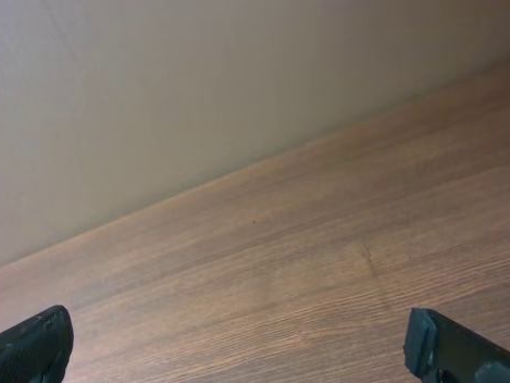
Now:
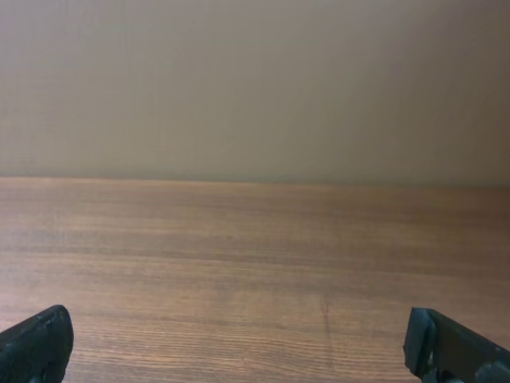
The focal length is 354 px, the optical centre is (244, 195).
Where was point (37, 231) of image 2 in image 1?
[84, 286]
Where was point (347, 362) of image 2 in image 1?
[404, 298]
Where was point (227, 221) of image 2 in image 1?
[248, 207]
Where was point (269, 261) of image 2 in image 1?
[298, 229]
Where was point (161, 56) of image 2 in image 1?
[125, 80]
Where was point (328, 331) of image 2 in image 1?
[376, 274]
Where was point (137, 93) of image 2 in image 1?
[120, 124]
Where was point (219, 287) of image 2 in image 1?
[258, 273]
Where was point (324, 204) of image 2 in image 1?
[336, 151]
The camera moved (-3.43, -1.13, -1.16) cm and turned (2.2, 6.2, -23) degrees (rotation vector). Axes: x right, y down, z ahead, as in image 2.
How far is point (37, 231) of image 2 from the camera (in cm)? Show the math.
In image 1: (84, 286)
Lens distortion: small
Corrected for the turn = (84, 286) rotated by (-2.2, -6.2, 23) degrees = (7, 223)
Disparity in x = 7 - 37 = -30 px
Pixels from centre = 7 - 244 = -237 px
Depth = (focal length × move right - pixels from centre × move ahead) / disparity = (354 × (-3.43) - (-237) × (-1.16)) / (-30) = (-1214.22 - 274.92) / (-30) = -1489.14 / (-30) = 49.6 cm
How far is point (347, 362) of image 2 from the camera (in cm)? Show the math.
In image 1: (404, 298)
Lens distortion: small
Corrected for the turn = (404, 298) rotated by (-2.2, -6.2, 23) degrees = (309, 355)
Disparity in x = 309 - 347 = -38 px
Pixels from centre = 309 - 244 = 65 px
Depth = (focal length × move right - pixels from centre × move ahead) / disparity = (354 × (-3.43) - 65 × (-1.16)) / (-38) = (-1214.22 - (-75.4)) / (-38) = -1138.82 / (-38) = 30.0 cm
